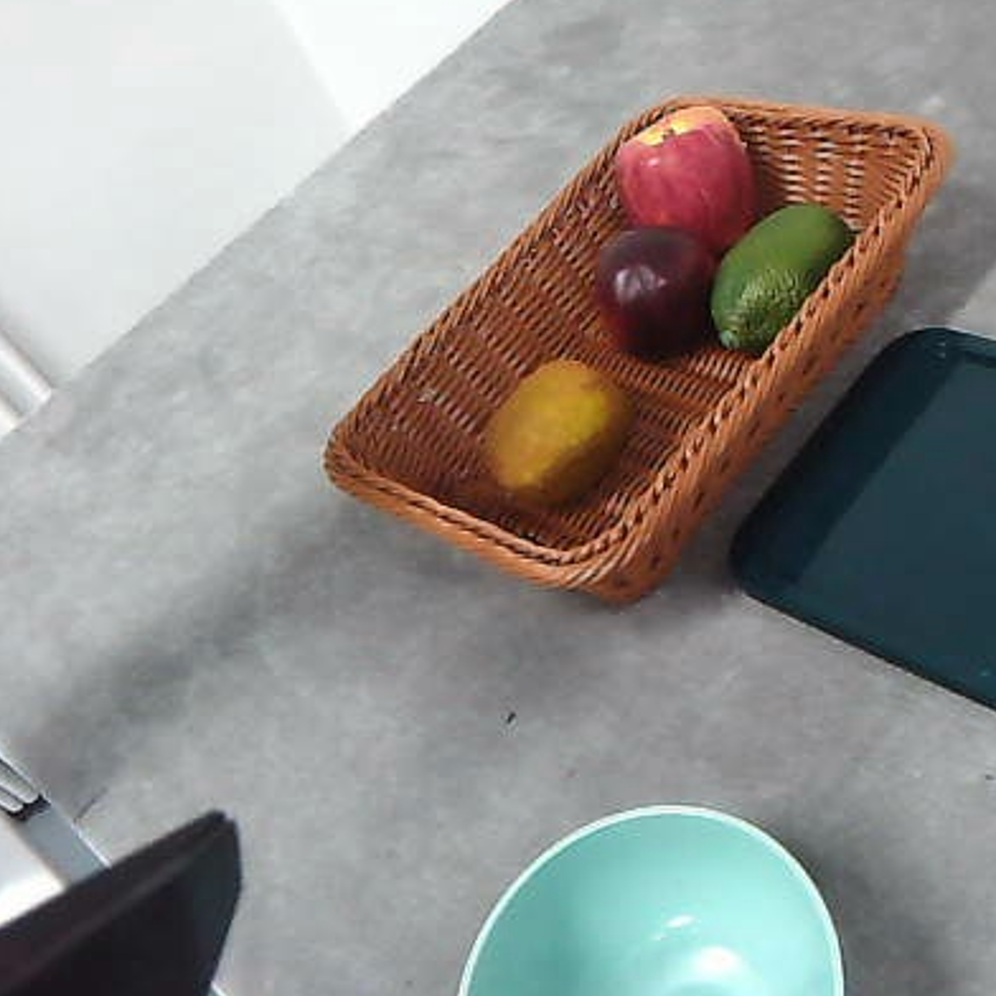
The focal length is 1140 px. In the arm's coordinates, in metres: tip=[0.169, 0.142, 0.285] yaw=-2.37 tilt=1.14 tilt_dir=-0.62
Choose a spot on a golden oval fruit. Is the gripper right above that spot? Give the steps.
Golden oval fruit: at (560, 428)
Where the gripper would land: below the picture
Error right in the picture ~ -0.121 m
Error up in the picture ~ 0.324 m
Picture right, in the arm's axes = (cos(yaw), sin(yaw)) = (cos(-2.37), sin(-2.37)) = (-0.717, -0.697)
Picture up, in the arm's axes = (-sin(yaw), cos(yaw)) = (0.697, -0.717)
Move = error right * picture right + error up * picture up = -0.121 * (-0.717, -0.697) + 0.324 * (0.697, -0.717) = (0.313, -0.148) m
New position = tip + move = (0.169, 0.142) + (0.313, -0.148) = (0.482, -0.006) m
Length of the move = sqrt(0.313**2 + (-0.148)**2) = 0.346 m
Lined up (within 0.02 m)? 0.346 >= 0.02, so no
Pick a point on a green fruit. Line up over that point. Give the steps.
Green fruit: at (781, 270)
Where the gripper would land: below the picture
Error right in the picture ~ -0.015 m
Error up in the picture ~ 0.384 m
Picture right, in the arm's axes = (cos(yaw), sin(yaw)) = (cos(-2.37), sin(-2.37)) = (-0.717, -0.697)
Picture up, in the arm's axes = (-sin(yaw), cos(yaw)) = (0.697, -0.717)
Move = error right * picture right + error up * picture up = -0.015 * (-0.717, -0.697) + 0.384 * (0.697, -0.717) = (0.278, -0.265) m
New position = tip + move = (0.169, 0.142) + (0.278, -0.265) = (0.447, -0.123) m
Length of the move = sqrt(0.278**2 + (-0.265)**2) = 0.384 m
Lined up to begin with (within 0.02 m)? 0.384 >= 0.02, so no
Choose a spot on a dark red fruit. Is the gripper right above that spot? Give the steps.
Dark red fruit: at (654, 285)
Where the gripper would land: below the picture
Error right in the picture ~ -0.073 m
Error up in the picture ~ 0.394 m
Picture right, in the arm's axes = (cos(yaw), sin(yaw)) = (cos(-2.37), sin(-2.37)) = (-0.717, -0.697)
Picture up, in the arm's axes = (-sin(yaw), cos(yaw)) = (0.697, -0.717)
Move = error right * picture right + error up * picture up = -0.073 * (-0.717, -0.697) + 0.394 * (0.697, -0.717) = (0.327, -0.232) m
New position = tip + move = (0.169, 0.142) + (0.327, -0.232) = (0.496, -0.090) m
Length of the move = sqrt(0.327**2 + (-0.232)**2) = 0.401 m
Lined up (within 0.02 m)? 0.401 >= 0.02, so no
